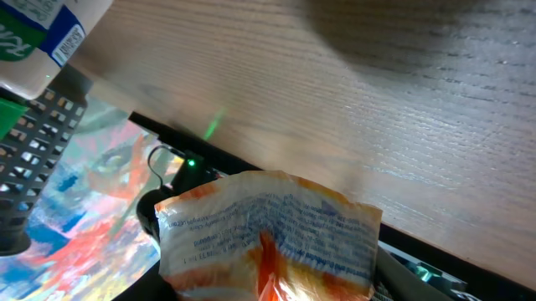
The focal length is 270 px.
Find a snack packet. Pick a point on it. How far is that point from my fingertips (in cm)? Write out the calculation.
Where the fingertips would meet: at (265, 249), depth ≈ 9.5 cm
Snack packet: at (269, 238), depth ≈ 7.0 cm
Ahead = object depth - fingertip depth = 7.0 - 9.5 = -2.5 cm
Right of the fingertips ≈ 0.1 cm
Down from the fingertips ≈ -1.2 cm
Distance = √(ahead² + right² + down²) = √((-2.5)² + 0.1² + (-1.2)²) = 2.8 cm
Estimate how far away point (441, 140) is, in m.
0.103
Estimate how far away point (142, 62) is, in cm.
20.3
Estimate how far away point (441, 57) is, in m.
0.069
